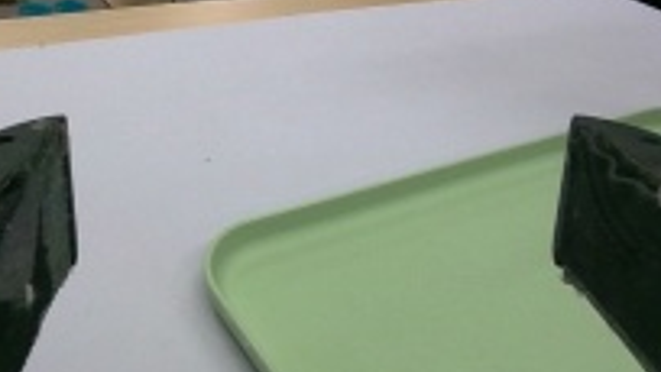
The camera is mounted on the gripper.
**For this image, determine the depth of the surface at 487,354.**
Roughly 29.5 centimetres.

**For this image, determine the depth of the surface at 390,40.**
Roughly 55.7 centimetres.

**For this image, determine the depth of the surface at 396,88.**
Roughly 48.5 centimetres.

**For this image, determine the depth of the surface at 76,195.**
Roughly 32.6 centimetres.

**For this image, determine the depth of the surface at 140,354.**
Roughly 26.0 centimetres.

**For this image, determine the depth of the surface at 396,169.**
Roughly 40.2 centimetres.

